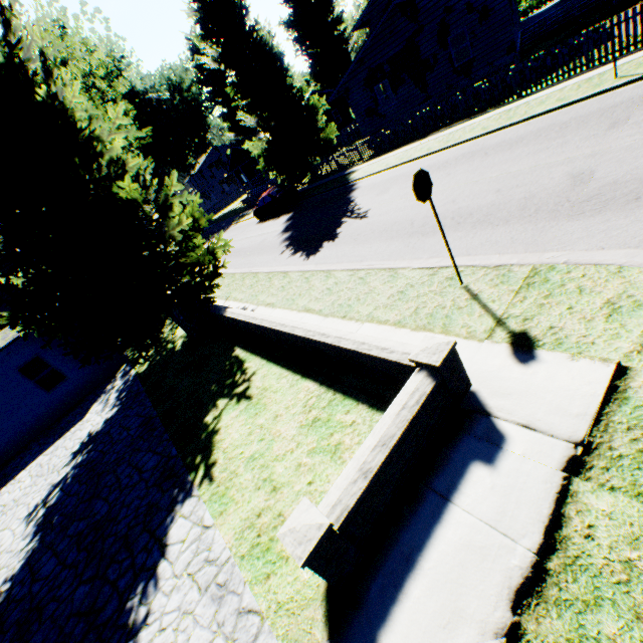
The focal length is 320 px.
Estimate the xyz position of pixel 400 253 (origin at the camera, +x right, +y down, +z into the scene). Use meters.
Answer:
(2.18, -1.87, 8.88)

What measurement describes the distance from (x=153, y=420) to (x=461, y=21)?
25369 mm

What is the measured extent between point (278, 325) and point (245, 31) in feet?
77.8

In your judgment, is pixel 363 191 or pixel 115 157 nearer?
pixel 115 157

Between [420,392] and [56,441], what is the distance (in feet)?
45.2

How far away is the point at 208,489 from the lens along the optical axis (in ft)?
18.7

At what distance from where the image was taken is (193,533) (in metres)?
5.12

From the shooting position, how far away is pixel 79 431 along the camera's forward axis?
11227 mm

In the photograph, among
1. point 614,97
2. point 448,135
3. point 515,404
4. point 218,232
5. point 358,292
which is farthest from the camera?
point 218,232

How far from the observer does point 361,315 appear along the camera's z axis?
286 inches

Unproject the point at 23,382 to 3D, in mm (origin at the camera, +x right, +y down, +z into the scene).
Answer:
(-12110, 2471, 13070)

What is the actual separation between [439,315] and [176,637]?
5.97 m

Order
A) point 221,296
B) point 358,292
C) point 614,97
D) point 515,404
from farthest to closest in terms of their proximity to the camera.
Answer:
point 221,296 > point 614,97 > point 358,292 > point 515,404

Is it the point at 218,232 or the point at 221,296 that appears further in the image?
the point at 218,232

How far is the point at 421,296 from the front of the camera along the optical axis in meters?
6.62

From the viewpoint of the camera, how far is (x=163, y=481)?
21.6 ft

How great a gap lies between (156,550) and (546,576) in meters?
5.51

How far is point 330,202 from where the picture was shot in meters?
18.3

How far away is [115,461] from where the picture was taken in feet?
27.1

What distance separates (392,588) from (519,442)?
202 cm

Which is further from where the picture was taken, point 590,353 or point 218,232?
point 218,232

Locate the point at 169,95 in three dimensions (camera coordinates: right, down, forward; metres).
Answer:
(-20.55, -30.45, 43.41)

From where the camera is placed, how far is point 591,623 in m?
2.39
